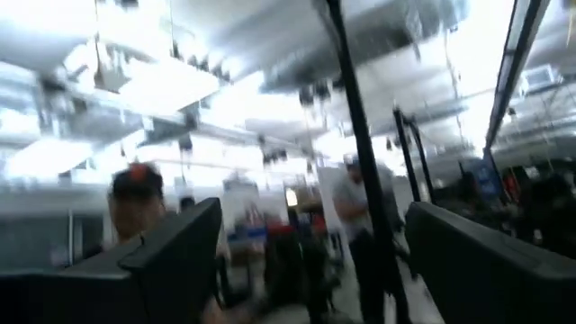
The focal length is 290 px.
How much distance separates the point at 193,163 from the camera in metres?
4.38

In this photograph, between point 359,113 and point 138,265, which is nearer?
point 138,265

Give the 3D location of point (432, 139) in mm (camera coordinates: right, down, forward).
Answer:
(2237, -303, 4465)

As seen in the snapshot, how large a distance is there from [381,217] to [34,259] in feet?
15.70

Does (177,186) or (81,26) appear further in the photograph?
(177,186)

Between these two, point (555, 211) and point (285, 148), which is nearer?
point (555, 211)

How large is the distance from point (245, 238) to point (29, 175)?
3.11 meters

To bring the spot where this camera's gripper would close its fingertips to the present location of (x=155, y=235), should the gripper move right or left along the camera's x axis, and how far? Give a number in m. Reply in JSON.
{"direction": "left", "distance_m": 0.044}

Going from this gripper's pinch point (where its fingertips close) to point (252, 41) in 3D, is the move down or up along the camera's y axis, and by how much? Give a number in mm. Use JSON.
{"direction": "up", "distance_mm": 1098}

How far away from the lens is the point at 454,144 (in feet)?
14.59

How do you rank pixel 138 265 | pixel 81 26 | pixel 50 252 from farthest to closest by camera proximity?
pixel 50 252, pixel 81 26, pixel 138 265

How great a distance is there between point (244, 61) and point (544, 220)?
2784 mm

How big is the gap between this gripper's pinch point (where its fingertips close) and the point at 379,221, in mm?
719

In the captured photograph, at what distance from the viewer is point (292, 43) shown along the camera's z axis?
9.078 ft

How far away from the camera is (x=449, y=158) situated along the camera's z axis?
4.41 metres

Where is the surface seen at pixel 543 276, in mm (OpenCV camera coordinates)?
(49, 22, 56)

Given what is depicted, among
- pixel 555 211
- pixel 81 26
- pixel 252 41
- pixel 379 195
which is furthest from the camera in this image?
pixel 252 41

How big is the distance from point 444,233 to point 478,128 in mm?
5333

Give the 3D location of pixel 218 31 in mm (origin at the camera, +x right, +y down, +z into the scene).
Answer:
(-586, -1096, 2501)

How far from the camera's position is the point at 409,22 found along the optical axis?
2656 millimetres

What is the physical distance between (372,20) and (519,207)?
8.010ft

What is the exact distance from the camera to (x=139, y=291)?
0.194ft

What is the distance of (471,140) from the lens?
14.631ft

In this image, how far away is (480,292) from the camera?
0.230 ft

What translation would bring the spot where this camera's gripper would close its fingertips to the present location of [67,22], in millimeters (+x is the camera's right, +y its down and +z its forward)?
(-1495, -953, 1861)

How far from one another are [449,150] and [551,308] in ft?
16.44

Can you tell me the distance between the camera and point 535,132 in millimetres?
4397
